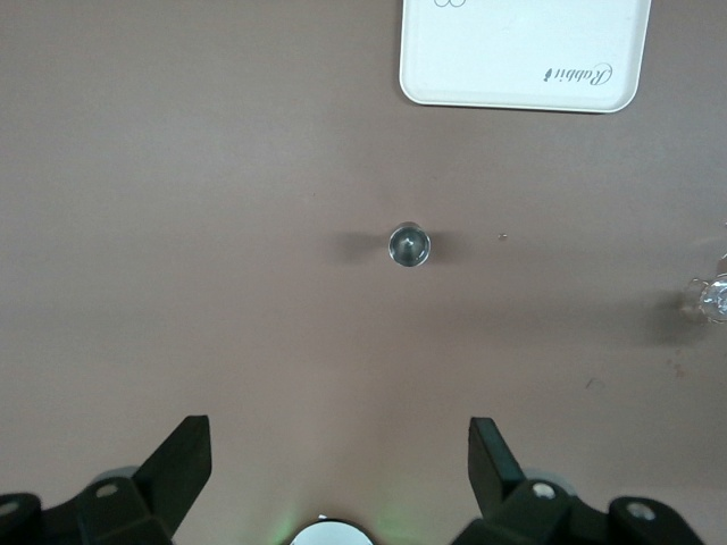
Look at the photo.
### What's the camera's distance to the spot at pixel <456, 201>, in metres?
Around 0.606 metres.

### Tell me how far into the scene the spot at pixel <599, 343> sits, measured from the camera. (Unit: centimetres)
It's about 64.1 centimetres away.

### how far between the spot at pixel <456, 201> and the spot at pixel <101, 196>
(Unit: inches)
The distance is about 19.5 inches.

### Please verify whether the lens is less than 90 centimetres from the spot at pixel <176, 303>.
Yep.

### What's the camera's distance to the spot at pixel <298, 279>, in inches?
The camera is 24.9 inches from the spot at pixel <298, 279>.

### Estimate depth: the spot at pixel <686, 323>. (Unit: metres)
I'd say 0.632 metres.

